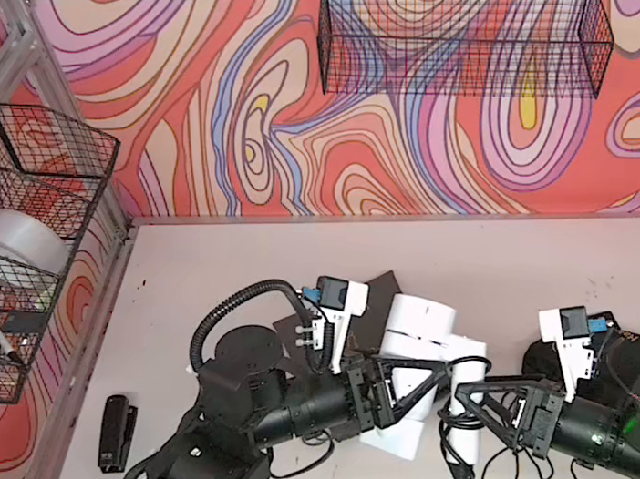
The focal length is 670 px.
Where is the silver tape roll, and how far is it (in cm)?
(5, 229), 77.1 cm
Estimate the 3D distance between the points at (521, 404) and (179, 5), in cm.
74.9
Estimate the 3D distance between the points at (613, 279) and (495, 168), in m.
0.284
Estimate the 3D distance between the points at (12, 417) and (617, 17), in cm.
103.2
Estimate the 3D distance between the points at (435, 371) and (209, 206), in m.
0.754
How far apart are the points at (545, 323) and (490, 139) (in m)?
0.574
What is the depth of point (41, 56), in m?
0.965
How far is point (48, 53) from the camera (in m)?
0.981
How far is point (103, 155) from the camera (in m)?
0.878
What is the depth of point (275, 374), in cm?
56.6
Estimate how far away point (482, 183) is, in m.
1.223
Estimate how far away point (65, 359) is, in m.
1.085
